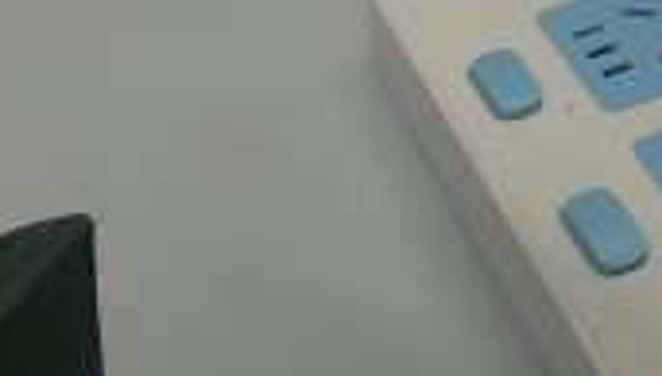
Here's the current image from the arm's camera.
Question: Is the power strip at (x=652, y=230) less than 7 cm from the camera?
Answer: No

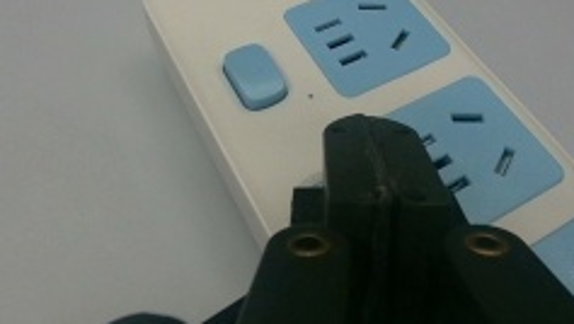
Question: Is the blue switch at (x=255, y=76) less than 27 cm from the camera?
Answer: Yes

